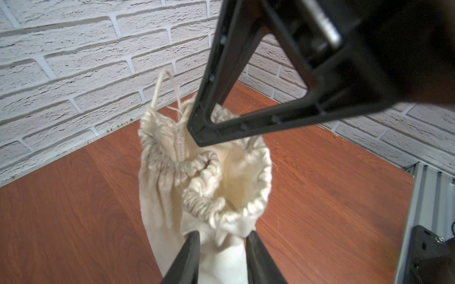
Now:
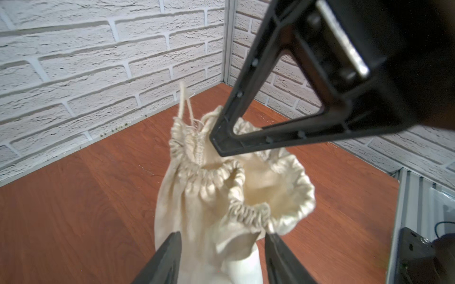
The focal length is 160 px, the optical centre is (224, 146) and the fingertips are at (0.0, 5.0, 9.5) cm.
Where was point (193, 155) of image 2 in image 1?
[172, 147]
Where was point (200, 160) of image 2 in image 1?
[182, 152]
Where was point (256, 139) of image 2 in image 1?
[231, 126]
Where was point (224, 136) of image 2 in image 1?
[201, 125]
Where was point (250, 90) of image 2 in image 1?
[223, 73]
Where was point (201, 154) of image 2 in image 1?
[182, 146]
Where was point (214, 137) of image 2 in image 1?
[191, 126]
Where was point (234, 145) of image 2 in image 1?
[211, 134]
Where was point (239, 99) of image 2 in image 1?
[212, 83]
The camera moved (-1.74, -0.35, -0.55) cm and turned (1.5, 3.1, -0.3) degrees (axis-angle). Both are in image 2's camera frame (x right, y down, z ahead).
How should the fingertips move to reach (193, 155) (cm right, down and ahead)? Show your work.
Match in image 1: (172, 147)
Lens distortion: small
Corrected for the turn = (172, 147) rotated by (-1.5, -3.1, 0.3) degrees = (162, 151)
Disparity in x = 162 - 193 = -31 px
Pixels from centre = 162 - 224 = -62 px
Depth = (focal length * move right - pixels from centre * move ahead) / disparity = (160 * (-1.74) - (-62) * (-0.55)) / (-31) = (-278.4 - 34.1) / (-31) = -312.5 / (-31) = 10.1 cm
Right of the camera = (x - centre x) * depth / focal length = (193 - 224) * 10.1 / 160 = -2.0 cm
Down from the camera = (y - centre y) * depth / focal length = (155 - 146) * 10.1 / 160 = 0.6 cm
From the fingertips = (right, down, depth) - fingertips = (-2.0, 0.6, 10.1) - (0.0, 5.0, 9.5) = (-2.0, -4.4, 0.6) cm
Is that point where the fingertips would close? no
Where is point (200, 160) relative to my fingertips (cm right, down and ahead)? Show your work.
Match in image 1: (182, 152)
Lens distortion: small
Corrected for the turn = (182, 152) rotated by (-1.5, -3.1, 0.3) degrees = (172, 156)
Disparity in x = 172 - 200 = -28 px
Pixels from centre = 172 - 224 = -52 px
Depth = (focal length * move right - pixels from centre * move ahead) / disparity = (160 * (-1.74) - (-52) * (-0.55)) / (-28) = (-278.4 - 28.6) / (-28) = -307 / (-28) = 11.0 cm
Right of the camera = (x - centre x) * depth / focal length = (200 - 224) * 11.0 / 160 = -1.6 cm
Down from the camera = (y - centre y) * depth / focal length = (160 - 146) * 11.0 / 160 = 1.0 cm
From the fingertips = (right, down, depth) - fingertips = (-1.6, 1.0, 11.0) - (0.0, 5.0, 9.5) = (-1.6, -4.0, 1.5) cm
Is that point where the fingertips would close? no
